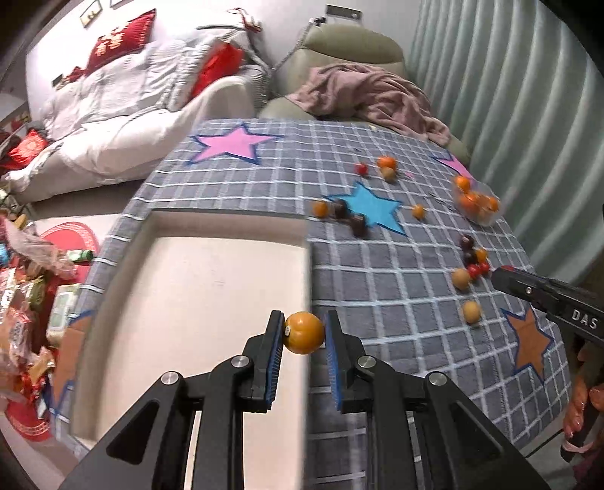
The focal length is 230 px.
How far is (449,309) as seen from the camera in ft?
0.787

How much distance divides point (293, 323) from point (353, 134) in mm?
574

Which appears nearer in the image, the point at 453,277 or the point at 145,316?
the point at 145,316

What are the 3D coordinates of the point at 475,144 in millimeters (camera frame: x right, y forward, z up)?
(820, 793, 546)

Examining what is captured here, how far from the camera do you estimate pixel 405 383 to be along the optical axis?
0.069 metres

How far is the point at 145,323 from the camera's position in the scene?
19.1 centimetres

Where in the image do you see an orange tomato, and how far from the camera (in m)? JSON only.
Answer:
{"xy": [303, 333], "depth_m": 0.107}

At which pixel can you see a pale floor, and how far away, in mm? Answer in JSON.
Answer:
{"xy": [211, 279], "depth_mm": 234}

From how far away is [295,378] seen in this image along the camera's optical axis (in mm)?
181

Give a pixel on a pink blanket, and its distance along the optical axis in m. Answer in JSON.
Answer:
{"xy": [370, 94], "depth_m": 0.807}

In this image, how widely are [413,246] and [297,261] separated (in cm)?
16.4

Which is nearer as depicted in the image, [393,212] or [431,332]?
[431,332]

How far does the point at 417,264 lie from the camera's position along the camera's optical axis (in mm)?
281

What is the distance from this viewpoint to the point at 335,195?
35.4 cm

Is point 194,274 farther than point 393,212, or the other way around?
point 393,212

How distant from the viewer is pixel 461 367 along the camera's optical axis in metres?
0.193

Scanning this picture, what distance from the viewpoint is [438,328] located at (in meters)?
0.223

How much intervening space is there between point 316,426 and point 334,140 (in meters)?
0.542

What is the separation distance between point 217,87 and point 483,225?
3.281 feet

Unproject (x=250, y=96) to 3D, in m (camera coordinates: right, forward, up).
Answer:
(-0.223, 0.773, 0.667)
